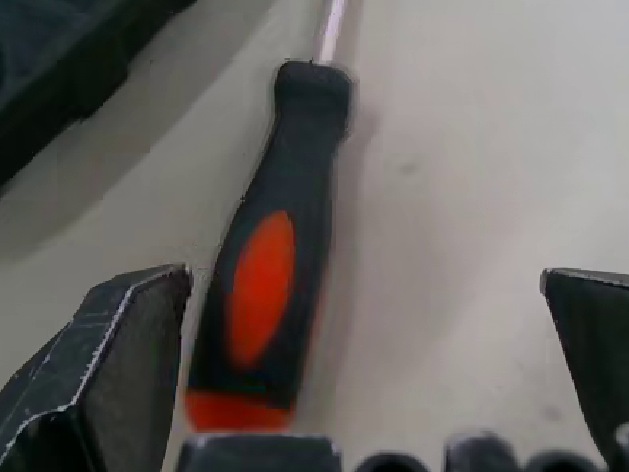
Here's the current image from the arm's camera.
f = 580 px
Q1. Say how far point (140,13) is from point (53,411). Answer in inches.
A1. 5.1 inches or so.

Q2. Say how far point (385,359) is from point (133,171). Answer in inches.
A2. 3.1 inches or so.

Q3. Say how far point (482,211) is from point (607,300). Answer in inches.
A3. 2.8 inches or so.

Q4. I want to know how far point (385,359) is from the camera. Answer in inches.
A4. It's roughly 5.1 inches from the lens.

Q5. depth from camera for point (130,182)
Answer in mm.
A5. About 146 millimeters.

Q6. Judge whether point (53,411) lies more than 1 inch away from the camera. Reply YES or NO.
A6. YES

